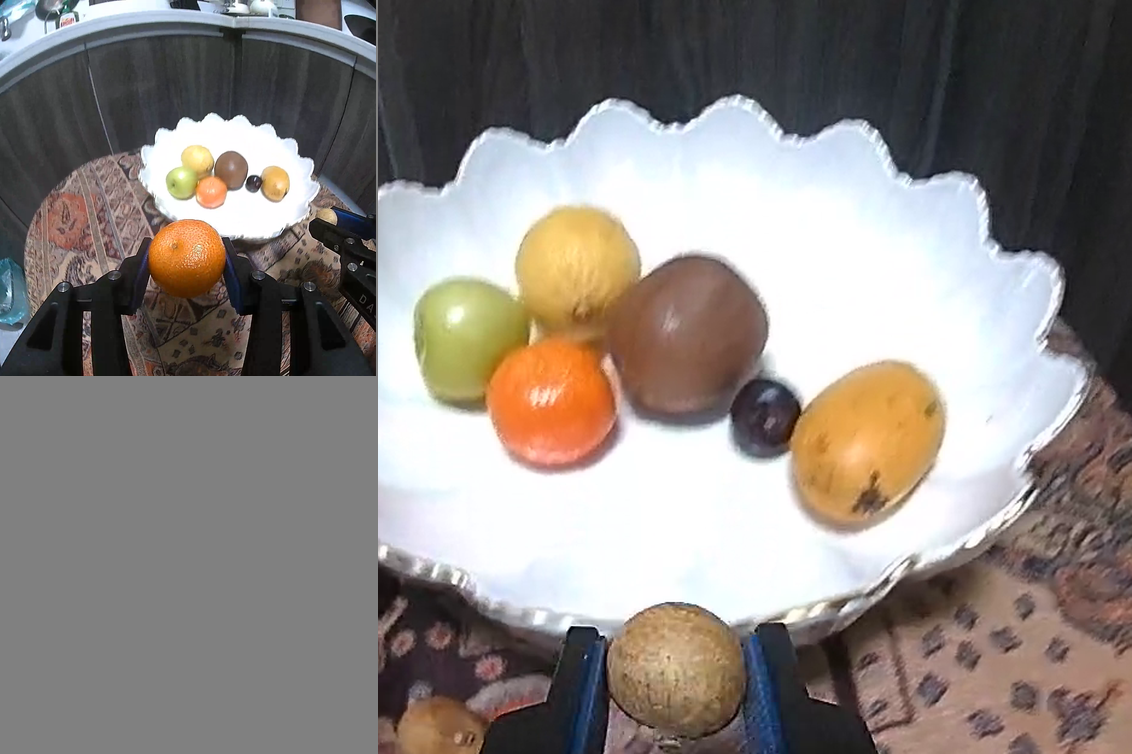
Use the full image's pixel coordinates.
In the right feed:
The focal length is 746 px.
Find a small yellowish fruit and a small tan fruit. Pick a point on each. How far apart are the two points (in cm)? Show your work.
Small yellowish fruit: at (440, 734), depth ~ 19.1 cm
Small tan fruit: at (675, 665), depth ~ 11.0 cm
Gap in the image plane ~ 8.1 cm
Depth gap = 19.1 - 11.0 = 8.1 cm
Distance = sqrt(gap in the image plane**2 + depth gap**2) = sqrt(8.1**2 + 8.1**2) = 11.5 cm
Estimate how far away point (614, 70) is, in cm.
48.6
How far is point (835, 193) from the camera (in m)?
0.330
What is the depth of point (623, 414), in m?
0.290
